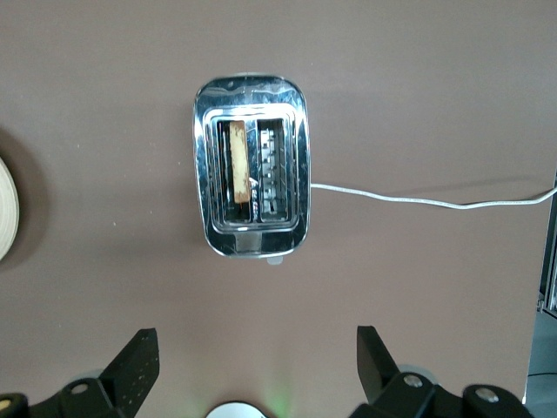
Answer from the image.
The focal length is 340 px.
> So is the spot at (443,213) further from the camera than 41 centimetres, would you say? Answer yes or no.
yes
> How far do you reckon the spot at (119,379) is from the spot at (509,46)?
roughly 77.4 centimetres
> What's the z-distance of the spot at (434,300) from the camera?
roughly 71.4 centimetres
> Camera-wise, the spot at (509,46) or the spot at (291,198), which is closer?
the spot at (291,198)
